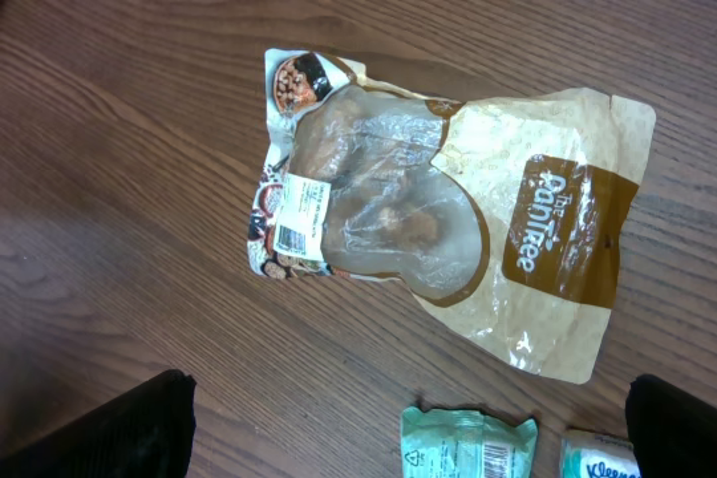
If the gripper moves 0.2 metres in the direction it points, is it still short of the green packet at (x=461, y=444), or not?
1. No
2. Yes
1
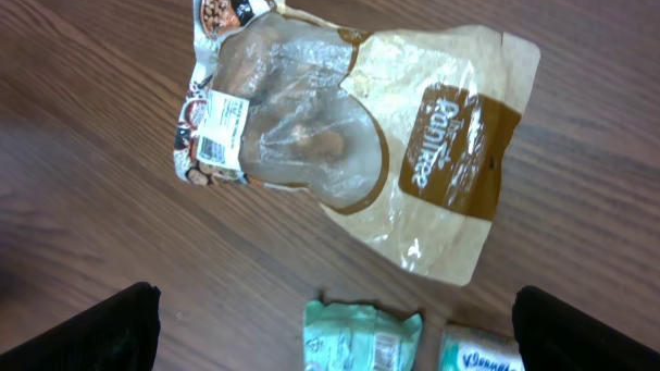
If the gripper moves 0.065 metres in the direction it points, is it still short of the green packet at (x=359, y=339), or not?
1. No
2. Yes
2
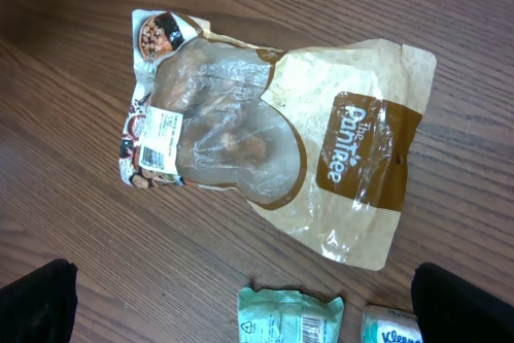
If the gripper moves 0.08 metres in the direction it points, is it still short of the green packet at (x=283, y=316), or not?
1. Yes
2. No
1
